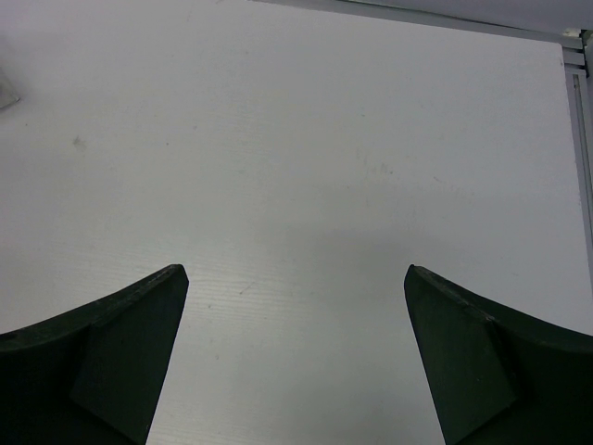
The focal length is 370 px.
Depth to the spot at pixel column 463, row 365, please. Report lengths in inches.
I'd say 3.7 in.
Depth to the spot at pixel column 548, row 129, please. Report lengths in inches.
I'd say 18.3 in.
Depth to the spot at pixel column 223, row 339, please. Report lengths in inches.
I'd say 14.7 in.
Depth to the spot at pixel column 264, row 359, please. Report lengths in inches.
I'd say 14.5 in.
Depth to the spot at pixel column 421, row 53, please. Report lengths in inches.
I'd say 19.5 in.
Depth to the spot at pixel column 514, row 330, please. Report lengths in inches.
I'd say 3.0 in.
